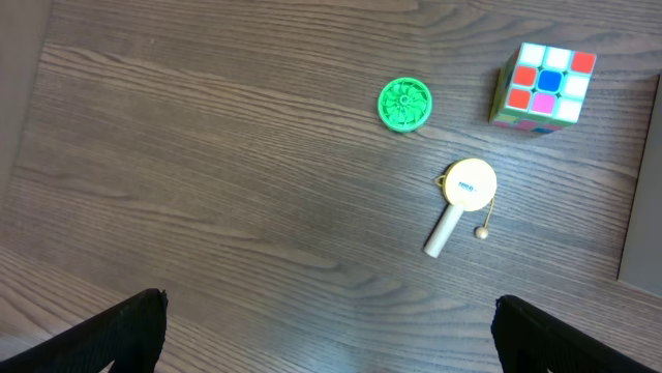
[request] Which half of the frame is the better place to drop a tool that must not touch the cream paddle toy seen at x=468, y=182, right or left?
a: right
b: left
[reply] b
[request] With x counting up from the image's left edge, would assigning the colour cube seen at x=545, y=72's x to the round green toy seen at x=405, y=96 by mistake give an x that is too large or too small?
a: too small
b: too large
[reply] b
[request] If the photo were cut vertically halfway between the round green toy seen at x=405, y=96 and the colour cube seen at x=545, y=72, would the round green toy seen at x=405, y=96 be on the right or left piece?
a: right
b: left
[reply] b
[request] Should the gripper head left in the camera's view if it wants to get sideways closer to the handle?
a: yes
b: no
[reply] b
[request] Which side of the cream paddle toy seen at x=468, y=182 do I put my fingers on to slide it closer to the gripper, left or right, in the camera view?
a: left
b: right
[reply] b
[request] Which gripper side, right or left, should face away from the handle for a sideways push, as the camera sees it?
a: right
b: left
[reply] b
